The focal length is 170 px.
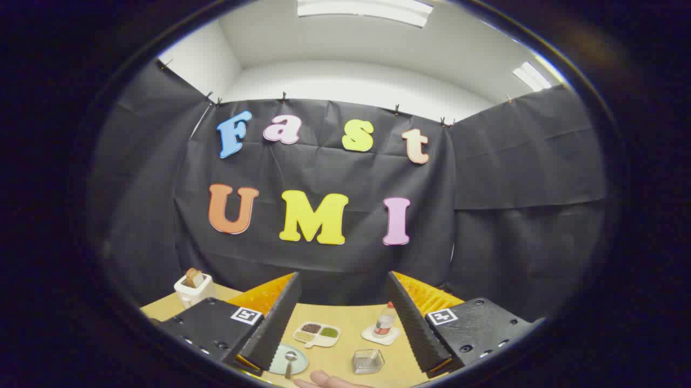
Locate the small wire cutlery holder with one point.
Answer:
(368, 361)

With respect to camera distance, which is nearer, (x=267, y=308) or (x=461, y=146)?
(x=267, y=308)

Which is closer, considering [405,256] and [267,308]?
[267,308]

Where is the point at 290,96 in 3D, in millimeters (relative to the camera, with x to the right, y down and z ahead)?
(-440, -845, 1004)

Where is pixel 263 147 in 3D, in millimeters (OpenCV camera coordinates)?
(-500, -330, 868)

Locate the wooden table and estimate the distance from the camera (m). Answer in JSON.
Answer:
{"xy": [351, 318], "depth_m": 0.581}

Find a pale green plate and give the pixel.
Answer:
(298, 364)

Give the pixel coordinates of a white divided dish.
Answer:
[317, 334]

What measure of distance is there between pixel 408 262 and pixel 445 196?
1.662 ft

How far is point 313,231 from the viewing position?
0.842m

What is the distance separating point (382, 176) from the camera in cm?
96.7

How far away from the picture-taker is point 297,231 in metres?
0.829

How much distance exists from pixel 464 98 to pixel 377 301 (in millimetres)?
2252

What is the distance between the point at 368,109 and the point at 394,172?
562mm

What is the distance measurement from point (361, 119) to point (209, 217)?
1162 mm

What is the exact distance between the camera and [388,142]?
3.366 ft

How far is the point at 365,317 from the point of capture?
0.591 m

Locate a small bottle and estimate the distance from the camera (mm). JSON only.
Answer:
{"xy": [384, 323], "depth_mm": 409}

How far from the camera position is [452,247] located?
0.894 m

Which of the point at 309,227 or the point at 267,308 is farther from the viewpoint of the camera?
the point at 309,227

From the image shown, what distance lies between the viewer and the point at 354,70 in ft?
3.809

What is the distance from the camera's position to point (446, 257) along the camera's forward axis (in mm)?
880
